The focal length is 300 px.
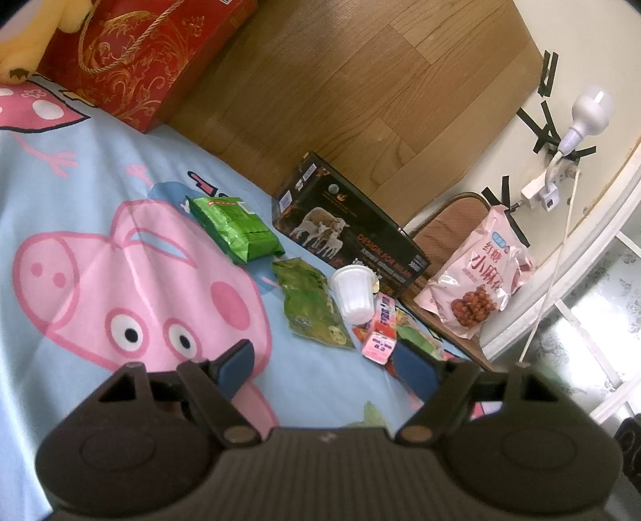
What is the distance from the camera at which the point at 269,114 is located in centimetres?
36.3

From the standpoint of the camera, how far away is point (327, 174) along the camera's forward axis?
0.291m

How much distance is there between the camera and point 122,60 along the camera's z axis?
0.188 m

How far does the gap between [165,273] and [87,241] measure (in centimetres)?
5.1

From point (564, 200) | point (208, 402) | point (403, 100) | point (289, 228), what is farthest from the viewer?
point (564, 200)

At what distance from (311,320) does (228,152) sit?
28.5 cm

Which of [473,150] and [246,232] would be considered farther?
[473,150]

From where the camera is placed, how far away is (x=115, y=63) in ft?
0.614

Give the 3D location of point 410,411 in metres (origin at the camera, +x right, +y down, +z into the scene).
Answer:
(0.070, 0.115, 0.230)

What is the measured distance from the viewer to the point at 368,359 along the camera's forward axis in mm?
245

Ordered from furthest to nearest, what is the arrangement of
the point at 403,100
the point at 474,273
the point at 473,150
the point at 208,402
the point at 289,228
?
the point at 474,273
the point at 473,150
the point at 403,100
the point at 289,228
the point at 208,402

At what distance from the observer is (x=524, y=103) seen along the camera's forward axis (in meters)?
0.390

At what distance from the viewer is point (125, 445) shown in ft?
0.152

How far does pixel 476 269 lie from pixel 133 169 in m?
0.495

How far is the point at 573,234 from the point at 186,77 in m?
0.864

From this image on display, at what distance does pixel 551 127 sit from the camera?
1.364 ft

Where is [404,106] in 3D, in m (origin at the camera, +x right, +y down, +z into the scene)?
(0.110, -0.243, 0.370)

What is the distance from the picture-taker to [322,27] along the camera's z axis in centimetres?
29.5

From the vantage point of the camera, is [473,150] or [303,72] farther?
[473,150]

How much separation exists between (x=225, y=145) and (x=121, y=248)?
28.7 centimetres

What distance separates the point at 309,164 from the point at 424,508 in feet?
1.106

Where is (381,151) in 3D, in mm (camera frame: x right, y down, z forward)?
(80, -185, 414)
